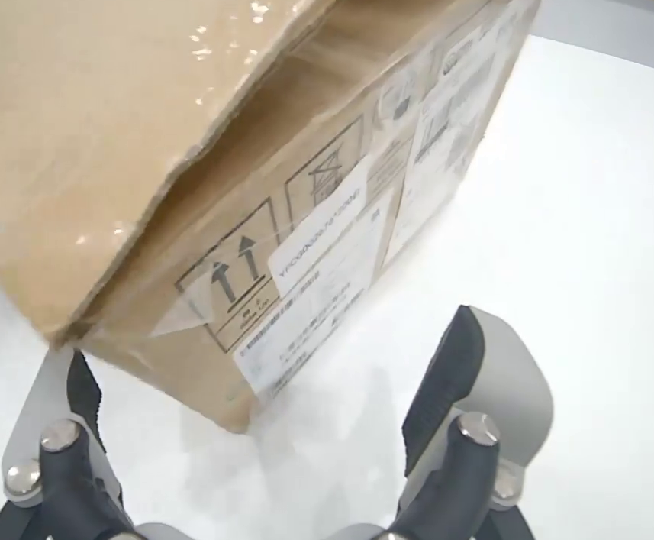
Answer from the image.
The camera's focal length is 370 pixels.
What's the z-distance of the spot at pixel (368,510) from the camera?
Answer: 0.197 metres
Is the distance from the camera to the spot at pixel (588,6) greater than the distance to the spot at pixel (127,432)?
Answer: Yes
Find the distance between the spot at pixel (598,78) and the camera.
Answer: 0.369 metres
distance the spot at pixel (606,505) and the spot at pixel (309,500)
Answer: 0.158 metres
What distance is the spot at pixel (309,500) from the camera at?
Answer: 0.198 metres
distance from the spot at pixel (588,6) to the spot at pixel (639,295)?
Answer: 1.974 metres
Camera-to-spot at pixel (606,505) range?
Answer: 0.200 metres
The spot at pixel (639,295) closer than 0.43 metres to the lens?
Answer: Yes
